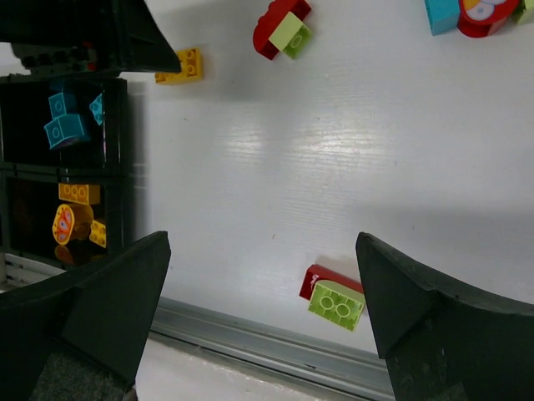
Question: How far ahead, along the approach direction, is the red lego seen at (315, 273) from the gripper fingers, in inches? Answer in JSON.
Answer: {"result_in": 2.9}

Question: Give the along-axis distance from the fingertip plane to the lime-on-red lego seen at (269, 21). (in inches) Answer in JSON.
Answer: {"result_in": 9.7}

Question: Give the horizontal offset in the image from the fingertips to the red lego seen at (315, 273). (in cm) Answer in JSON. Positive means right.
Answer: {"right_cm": 4.7}

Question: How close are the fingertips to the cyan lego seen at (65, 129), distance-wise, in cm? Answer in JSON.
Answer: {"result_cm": 40.4}

